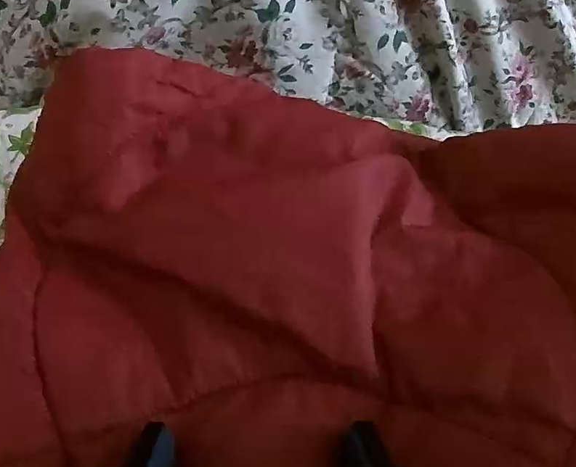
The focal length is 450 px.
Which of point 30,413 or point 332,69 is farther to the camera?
point 332,69

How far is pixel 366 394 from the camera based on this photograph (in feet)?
0.39

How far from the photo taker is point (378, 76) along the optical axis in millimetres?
323

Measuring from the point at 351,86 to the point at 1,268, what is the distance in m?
0.27

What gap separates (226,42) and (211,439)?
26.3 centimetres

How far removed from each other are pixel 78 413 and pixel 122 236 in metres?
0.06

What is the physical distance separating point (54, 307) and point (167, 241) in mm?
43

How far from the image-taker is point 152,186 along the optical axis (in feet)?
0.49

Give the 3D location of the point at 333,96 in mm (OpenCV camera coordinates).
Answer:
(35, -105, 331)

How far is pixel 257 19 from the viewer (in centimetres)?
28.0

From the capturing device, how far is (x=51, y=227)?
14.7 cm

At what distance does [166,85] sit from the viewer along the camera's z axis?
169 millimetres

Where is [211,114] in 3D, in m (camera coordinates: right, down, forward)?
(-0.029, -0.048, 0.173)

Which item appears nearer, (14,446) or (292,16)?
(14,446)

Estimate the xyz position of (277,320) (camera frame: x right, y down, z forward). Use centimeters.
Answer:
(-0.3, 2.4, 12.5)

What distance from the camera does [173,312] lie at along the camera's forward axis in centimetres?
12.9

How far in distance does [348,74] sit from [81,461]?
11.97 inches

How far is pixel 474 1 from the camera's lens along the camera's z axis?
0.30 metres

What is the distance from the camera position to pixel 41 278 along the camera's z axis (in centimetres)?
13.7

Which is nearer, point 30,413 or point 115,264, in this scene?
point 30,413

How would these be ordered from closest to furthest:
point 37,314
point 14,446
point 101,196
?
point 14,446
point 37,314
point 101,196

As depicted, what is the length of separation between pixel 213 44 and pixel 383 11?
12.2cm

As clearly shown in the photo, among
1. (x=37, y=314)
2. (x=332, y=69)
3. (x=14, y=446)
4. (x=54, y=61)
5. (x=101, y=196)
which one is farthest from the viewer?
(x=332, y=69)
